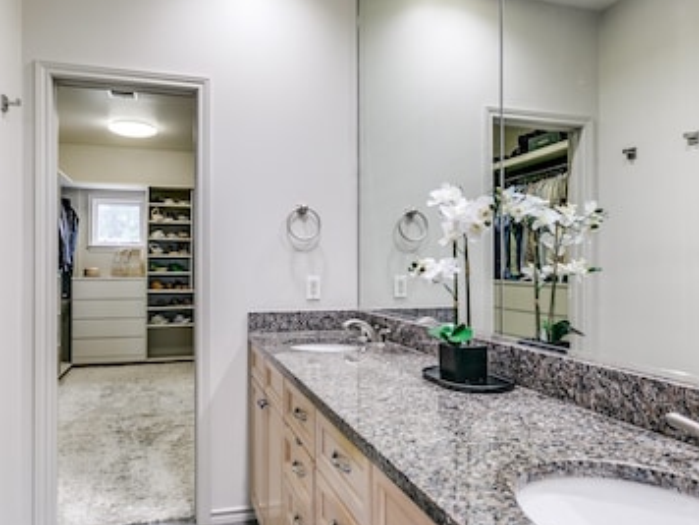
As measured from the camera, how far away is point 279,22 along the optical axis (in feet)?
8.55

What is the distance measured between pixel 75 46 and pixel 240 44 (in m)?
0.72

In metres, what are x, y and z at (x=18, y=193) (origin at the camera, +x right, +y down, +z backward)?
(-1.36, -0.28, -2.18)

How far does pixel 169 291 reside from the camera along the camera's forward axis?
6.40 meters

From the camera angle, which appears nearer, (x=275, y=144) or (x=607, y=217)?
(x=607, y=217)

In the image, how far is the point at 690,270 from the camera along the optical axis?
124 centimetres

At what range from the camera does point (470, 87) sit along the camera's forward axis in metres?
2.08

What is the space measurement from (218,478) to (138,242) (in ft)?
15.0

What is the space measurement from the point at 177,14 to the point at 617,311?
87.6 inches

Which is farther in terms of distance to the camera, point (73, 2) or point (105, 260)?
point (105, 260)

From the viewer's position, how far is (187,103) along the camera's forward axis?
4.54 meters

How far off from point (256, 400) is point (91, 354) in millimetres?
4400

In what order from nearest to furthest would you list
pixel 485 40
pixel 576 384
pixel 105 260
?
pixel 576 384 < pixel 485 40 < pixel 105 260

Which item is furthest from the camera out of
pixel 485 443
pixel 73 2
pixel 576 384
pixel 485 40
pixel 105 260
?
pixel 105 260

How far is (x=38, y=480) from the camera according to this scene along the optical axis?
2.25 meters

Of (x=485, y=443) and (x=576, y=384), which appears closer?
(x=485, y=443)

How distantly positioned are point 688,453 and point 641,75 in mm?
943

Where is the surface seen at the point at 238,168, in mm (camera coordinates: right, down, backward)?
(-527, -446, -2517)

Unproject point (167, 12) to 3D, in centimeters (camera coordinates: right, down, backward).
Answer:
(-84, -115, -244)

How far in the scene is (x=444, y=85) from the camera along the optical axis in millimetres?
2264

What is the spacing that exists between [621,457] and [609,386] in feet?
0.98

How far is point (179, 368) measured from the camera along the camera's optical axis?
5984 millimetres

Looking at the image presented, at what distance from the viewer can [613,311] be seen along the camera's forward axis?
1.40m
